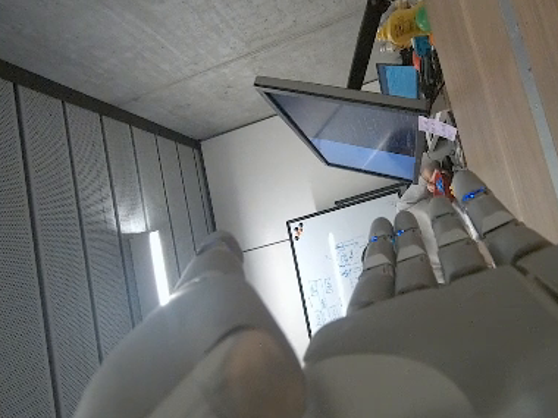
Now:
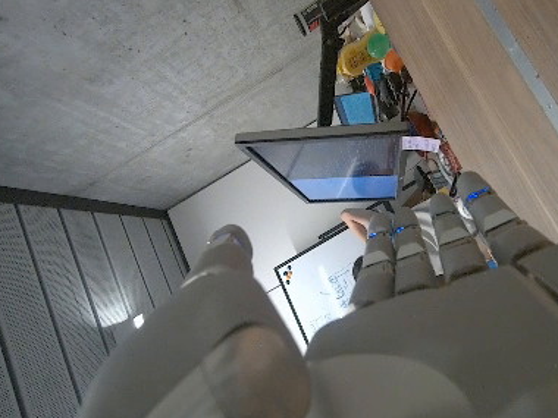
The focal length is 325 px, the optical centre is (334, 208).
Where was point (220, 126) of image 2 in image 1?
[261, 70]
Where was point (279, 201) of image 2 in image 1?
[306, 156]
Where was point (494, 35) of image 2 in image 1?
[501, 16]
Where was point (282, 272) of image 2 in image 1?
[293, 227]
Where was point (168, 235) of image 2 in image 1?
[197, 165]
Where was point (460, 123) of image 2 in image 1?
[469, 115]
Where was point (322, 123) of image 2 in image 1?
[349, 87]
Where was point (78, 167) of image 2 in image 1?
[123, 80]
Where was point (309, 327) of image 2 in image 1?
[309, 290]
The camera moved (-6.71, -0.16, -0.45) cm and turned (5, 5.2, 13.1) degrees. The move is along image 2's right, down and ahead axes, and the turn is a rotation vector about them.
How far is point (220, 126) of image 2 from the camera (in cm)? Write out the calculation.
Match in image 1: (261, 70)
Lens distortion: small, but non-square pixels can throw off triangulation
Estimated depth ≈ 196.8 cm
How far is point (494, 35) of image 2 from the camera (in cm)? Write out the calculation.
Match in image 1: (501, 16)
Lens distortion: small, but non-square pixels can throw off triangulation
Estimated depth ≈ 30.0 cm
